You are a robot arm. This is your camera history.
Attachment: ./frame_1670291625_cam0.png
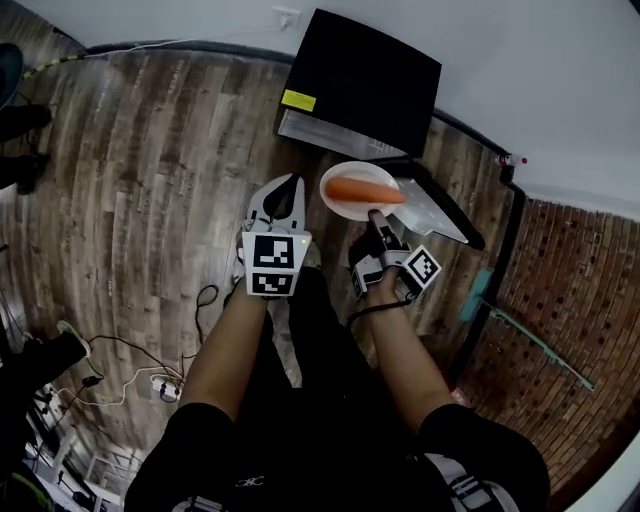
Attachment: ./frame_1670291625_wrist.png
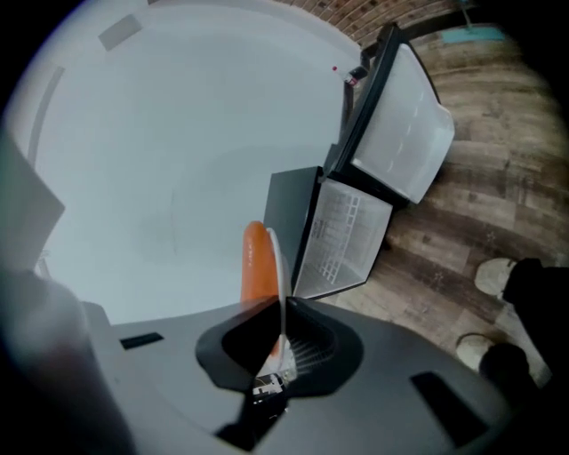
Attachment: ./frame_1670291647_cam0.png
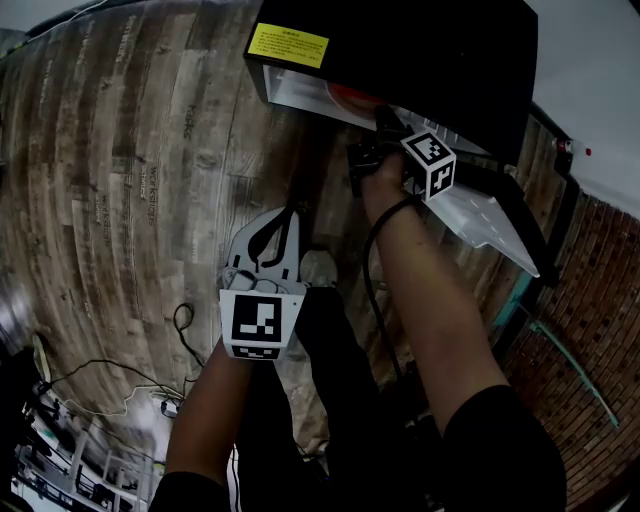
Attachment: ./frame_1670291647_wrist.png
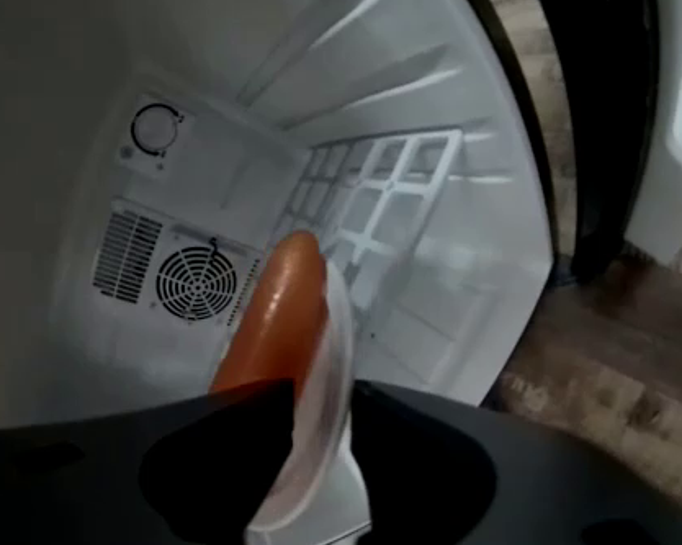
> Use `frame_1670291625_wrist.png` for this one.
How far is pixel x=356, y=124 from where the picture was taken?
19.0 centimetres
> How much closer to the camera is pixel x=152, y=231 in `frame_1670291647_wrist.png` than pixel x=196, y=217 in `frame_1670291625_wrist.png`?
32.5 centimetres
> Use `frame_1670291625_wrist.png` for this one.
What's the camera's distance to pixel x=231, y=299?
68.3 centimetres
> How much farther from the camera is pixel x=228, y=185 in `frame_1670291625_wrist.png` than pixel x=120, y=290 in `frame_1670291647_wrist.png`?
34.6 centimetres
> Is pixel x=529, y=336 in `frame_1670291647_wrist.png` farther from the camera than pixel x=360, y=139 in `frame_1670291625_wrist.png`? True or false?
true
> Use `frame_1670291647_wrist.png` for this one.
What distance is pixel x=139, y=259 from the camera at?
18.2 centimetres
